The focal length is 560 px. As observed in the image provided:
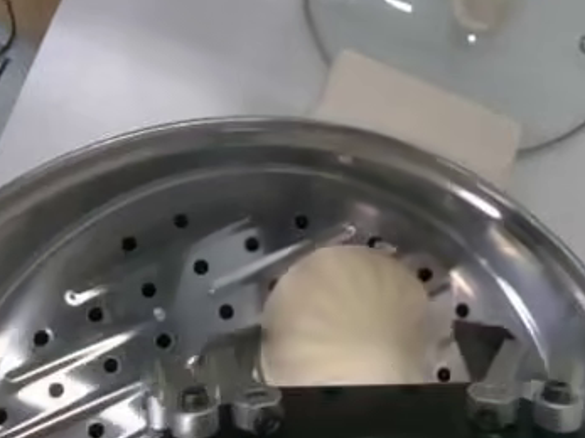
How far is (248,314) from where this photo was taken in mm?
265

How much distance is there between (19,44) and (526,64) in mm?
824

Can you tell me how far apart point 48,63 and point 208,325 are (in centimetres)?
26.1

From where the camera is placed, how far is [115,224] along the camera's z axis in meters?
0.25

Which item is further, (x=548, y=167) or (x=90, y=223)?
(x=548, y=167)

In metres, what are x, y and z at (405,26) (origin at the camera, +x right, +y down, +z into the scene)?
(0.087, -0.147, 0.415)

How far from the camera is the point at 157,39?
0.42m

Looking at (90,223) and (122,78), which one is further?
(122,78)

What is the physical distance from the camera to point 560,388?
0.15 metres

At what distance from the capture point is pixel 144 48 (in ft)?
1.36

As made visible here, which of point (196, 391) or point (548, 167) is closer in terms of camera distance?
point (196, 391)

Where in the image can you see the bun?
[343, 319]

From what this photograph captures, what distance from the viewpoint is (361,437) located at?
0.465ft

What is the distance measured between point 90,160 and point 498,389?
18.3cm

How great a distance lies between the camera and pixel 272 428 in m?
0.15

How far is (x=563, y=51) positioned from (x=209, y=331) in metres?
0.34

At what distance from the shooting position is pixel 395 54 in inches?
16.29

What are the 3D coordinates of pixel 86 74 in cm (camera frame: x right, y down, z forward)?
(-14.6, -10.4, 41.4)
